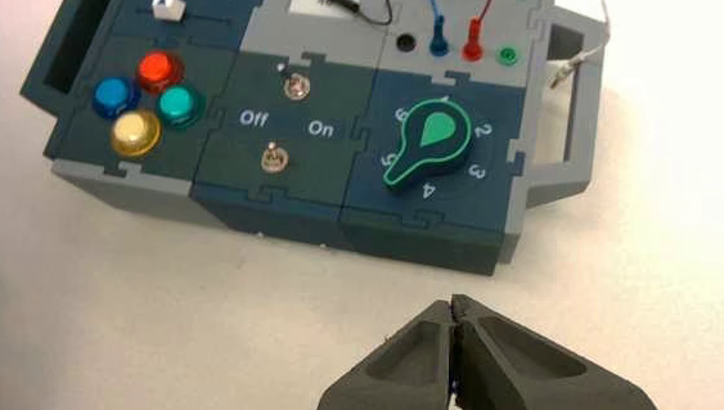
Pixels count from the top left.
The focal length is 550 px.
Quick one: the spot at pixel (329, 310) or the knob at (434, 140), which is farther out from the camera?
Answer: spot at pixel (329, 310)
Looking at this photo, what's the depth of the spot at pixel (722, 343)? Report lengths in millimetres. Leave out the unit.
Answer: 356
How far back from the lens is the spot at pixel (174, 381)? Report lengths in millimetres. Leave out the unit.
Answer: 414
